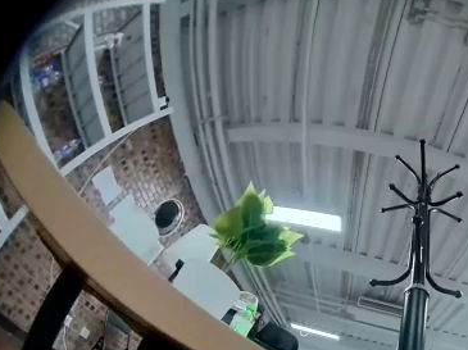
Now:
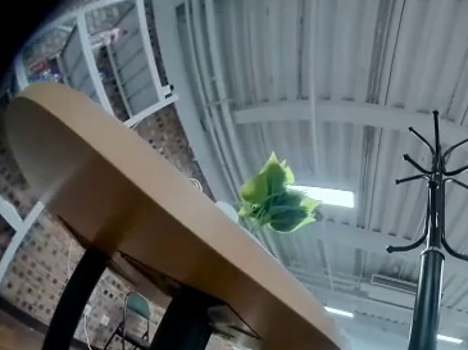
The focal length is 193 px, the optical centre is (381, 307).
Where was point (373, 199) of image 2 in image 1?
[361, 223]
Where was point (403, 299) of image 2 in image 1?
[389, 322]
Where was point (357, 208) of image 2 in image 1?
[344, 231]
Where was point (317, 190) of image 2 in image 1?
[305, 213]
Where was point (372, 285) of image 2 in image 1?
[358, 307]
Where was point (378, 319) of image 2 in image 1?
[365, 342]
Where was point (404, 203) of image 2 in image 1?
[391, 227]
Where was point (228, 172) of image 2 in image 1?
[218, 189]
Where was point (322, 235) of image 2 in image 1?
[309, 257]
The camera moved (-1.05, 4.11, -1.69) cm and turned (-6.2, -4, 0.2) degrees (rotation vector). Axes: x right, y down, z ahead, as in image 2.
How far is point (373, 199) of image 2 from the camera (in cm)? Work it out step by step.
Match in image 1: (361, 223)
Lens distortion: too large to triangulate
Depth by eye ≈ 244.2 cm
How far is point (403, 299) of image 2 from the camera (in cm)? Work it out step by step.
Match in image 1: (389, 322)
Lens distortion: small
Corrected for the turn = (389, 322) rotated by (6.2, 4, -0.2) degrees = (403, 301)
Disparity in y = 301 - 299 = 2 px, too small to triangulate
Depth by eye ≈ 395.9 cm
